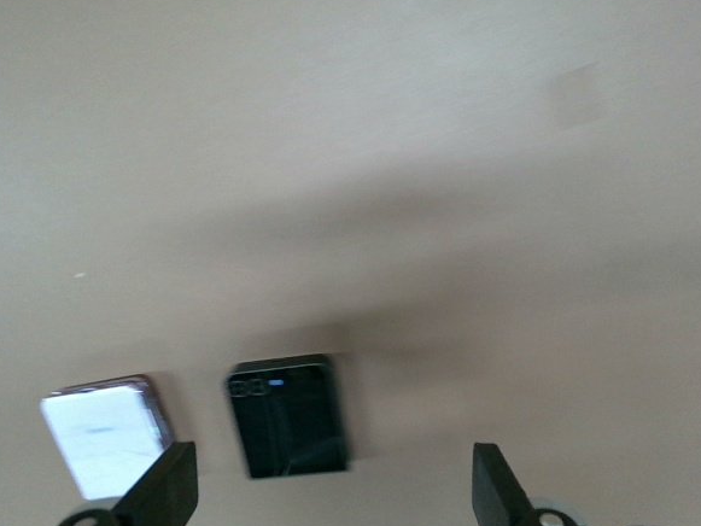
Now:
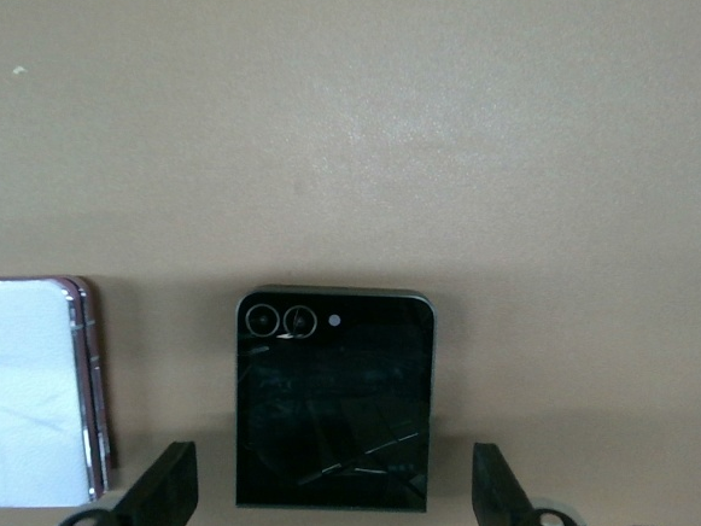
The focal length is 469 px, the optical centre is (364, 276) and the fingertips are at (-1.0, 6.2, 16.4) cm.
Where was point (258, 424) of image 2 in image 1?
[251, 437]
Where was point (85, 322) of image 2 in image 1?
[149, 401]
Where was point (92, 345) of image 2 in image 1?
[156, 411]
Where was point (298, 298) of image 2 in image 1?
[252, 375]
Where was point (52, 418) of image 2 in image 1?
[145, 451]
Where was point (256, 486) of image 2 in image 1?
[258, 469]
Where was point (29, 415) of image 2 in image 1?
[135, 451]
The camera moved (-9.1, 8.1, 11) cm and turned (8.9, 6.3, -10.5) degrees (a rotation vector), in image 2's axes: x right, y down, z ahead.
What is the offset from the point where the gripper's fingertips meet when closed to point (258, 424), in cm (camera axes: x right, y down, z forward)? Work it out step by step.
Same point in image 1: (251, 437)
Lens distortion: small
With the camera's turn undone = (251, 437) rotated by (-8.9, -6.3, 10.5) degrees = (147, 500)
Parallax in x = 147 − 258 = -111 px
Pixels from centre = 147 − 364 = -217 px
Depth = (focal length × move right − pixels from centre × move ahead) / parallax = (469 × (-9.1) − (-217) × 11) / (-111) = (-4267.9 − (-2387)) / (-111) = -1880.9 / (-111) = 16.9 cm
Right of the camera = (x − centre x) × depth / focal length = (258 − 364) × 16.9 / 469 = -3.8 cm
Down from the camera = (y − centre y) × depth / focal length = (424 − 276) × 16.9 / 469 = 5.3 cm
Offset = (right, down, depth) − fingertips = (-3.8, 5.3, 16.9) − (-1.0, 6.2, 16.4) = (-2.8, -0.9, 0.5) cm
Between the fingers? maybe
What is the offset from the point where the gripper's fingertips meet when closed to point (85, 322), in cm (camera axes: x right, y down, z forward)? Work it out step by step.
Same point in image 1: (149, 401)
Lens distortion: small
With the camera's turn undone = (149, 401) rotated by (-8.9, -6.3, 10.5) degrees = (41, 441)
Parallax in y = 441 − 322 = 119 px
Pixels from centre = 441 − 276 = 165 px
Depth = (focal length × move down − pixels from centre × move ahead) / parallax = (469 × 8.1 − 165 × 11) / 119 = (3798.9 − 1815) / 119 = 1983.9 / 119 = 16.7 cm
Right of the camera = (x − centre x) × depth / focal length = (85 − 364) × 16.7 / 469 = -9.9 cm
Down from the camera = (y − centre y) × depth / focal length = (322 − 276) × 16.7 / 469 = 1.6 cm
Offset = (right, down, depth) − fingertips = (-9.9, 1.6, 16.7) − (-1.0, 6.2, 16.4) = (-8.9, -4.6, 0.3) cm
Between the fingers? no
